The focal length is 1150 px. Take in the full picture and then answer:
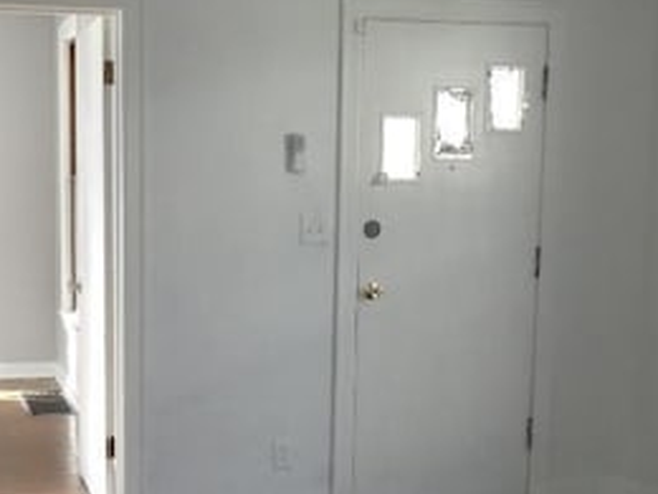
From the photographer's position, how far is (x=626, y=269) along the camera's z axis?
5115 mm

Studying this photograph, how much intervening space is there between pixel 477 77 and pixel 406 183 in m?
0.52

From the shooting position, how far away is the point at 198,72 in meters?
4.39

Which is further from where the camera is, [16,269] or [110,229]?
[16,269]

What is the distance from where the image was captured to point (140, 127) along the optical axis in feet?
14.1

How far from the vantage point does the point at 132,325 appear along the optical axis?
4.33 m

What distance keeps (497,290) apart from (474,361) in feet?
1.02

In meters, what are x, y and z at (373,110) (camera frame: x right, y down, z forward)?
(0.17, -0.54, 4.67)

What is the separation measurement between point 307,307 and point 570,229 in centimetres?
121

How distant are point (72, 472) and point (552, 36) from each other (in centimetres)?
289

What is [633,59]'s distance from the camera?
16.7 feet

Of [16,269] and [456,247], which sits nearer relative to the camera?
[456,247]

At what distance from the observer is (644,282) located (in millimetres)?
5136

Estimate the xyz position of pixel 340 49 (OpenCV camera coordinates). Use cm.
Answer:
(4, -76, 459)

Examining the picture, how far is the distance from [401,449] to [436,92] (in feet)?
4.82

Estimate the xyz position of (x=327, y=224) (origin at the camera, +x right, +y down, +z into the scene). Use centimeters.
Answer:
(-1, -9, 460)

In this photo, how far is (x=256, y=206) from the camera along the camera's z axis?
4.50 meters

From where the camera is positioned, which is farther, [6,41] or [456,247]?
[6,41]

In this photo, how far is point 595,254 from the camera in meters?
5.06

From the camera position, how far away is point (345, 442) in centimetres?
469

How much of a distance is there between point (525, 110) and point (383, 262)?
0.87 meters
